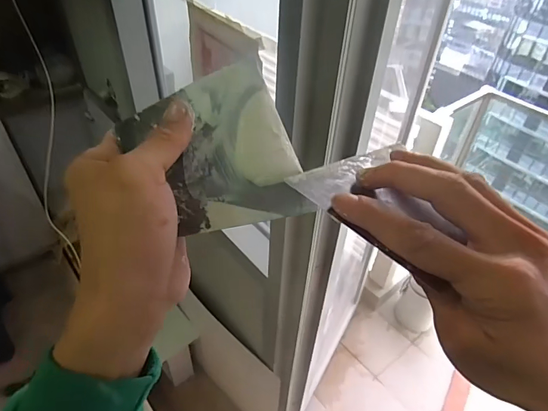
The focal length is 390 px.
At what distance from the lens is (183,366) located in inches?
69.33

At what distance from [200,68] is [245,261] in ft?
1.72

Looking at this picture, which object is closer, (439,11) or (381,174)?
(381,174)

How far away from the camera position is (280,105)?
67.3 centimetres

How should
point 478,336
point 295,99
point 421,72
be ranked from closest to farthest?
point 478,336 < point 295,99 < point 421,72

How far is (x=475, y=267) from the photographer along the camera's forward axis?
181 mm

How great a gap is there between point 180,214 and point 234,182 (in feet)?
0.12

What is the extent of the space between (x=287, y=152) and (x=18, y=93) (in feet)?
5.60

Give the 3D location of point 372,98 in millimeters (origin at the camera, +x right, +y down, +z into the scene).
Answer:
(173, -189, 696)

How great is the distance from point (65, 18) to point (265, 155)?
1603 mm

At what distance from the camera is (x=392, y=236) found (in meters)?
0.20

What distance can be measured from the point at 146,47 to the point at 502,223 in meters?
1.24

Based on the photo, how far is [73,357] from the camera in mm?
194

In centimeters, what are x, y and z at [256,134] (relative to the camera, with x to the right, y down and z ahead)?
(-1.1, -4.4, 24.4)

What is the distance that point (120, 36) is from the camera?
1142 millimetres

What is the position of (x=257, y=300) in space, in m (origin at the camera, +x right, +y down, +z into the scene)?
(-0.046, 0.267, 1.109)

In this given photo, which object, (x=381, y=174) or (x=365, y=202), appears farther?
(x=381, y=174)

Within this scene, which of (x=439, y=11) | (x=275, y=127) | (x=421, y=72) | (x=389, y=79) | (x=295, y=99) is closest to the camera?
(x=275, y=127)

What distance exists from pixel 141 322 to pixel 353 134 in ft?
2.02

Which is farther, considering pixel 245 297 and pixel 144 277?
pixel 245 297

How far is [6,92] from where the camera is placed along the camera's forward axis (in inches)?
59.99

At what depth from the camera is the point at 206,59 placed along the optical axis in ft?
3.25

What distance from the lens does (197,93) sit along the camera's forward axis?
0.25 meters
